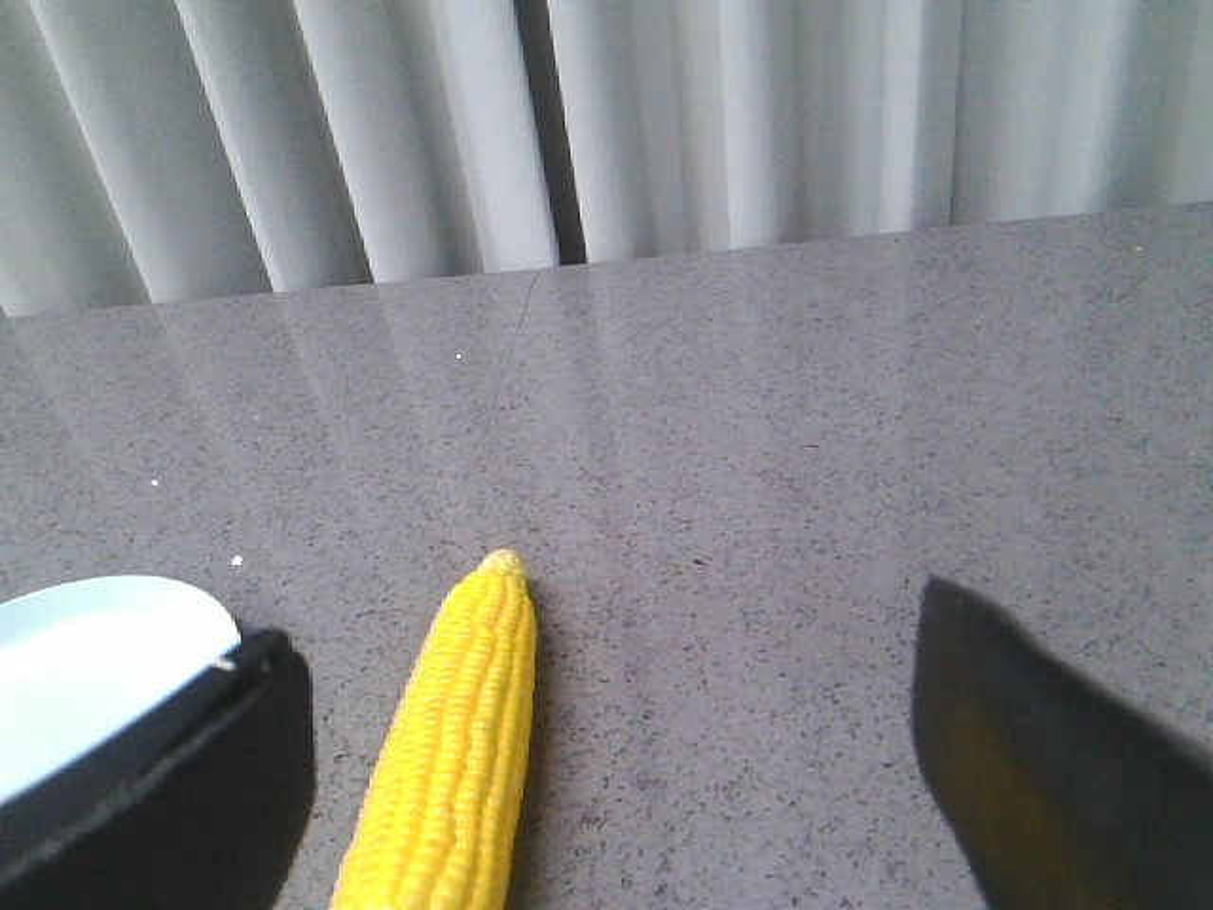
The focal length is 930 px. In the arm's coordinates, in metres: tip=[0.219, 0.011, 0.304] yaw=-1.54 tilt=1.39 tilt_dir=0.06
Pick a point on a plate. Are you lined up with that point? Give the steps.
Plate: at (86, 673)
Going straight down, the gripper lands: below the picture
Gap right in the picture ≈ -0.265 m
Gap up in the picture ≈ 0.217 m
Picture right, in the arm's axes = (cos(yaw), sin(yaw)) = (cos(-1.54), sin(-1.54)) = (0.031, -1.000)
Picture up, in the arm's axes = (-sin(yaw), cos(yaw)) = (1.000, 0.031)
Move = gap right · picture right + gap up · picture up = -0.265 · (0.031, -1.000) + 0.217 · (1.000, 0.031) = (0.209, 0.272) m
Goal = tip + move = (0.219, 0.011) + (0.209, 0.272) = (0.428, 0.283) m
Length of the move = √(0.209² + 0.272²) = 0.343 m
Lined up (within 0.02 m)? 0.343 ≥ 0.02, so no
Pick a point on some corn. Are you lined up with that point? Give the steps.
Corn: at (452, 744)
Going straight down, the gripper lands: below the picture
Gap right in the picture ≈ -0.076 m
Gap up in the picture ≈ 0.122 m
Picture right, in the arm's axes = (cos(yaw), sin(yaw)) = (cos(-1.54), sin(-1.54)) = (0.031, -1.000)
Picture up, in the arm's axes = (-sin(yaw), cos(yaw)) = (1.000, 0.031)
Move = gap right · picture right + gap up · picture up = -0.076 · (0.031, -1.000) + 0.122 · (1.000, 0.031) = (0.120, 0.080) m
Goal = tip + move = (0.219, 0.011) + (0.120, 0.080) = (0.339, 0.091) m
Length of the move = √(0.120² + 0.080²) = 0.144 m
Lined up (within 0.02 m)? 0.144 ≥ 0.02, so no
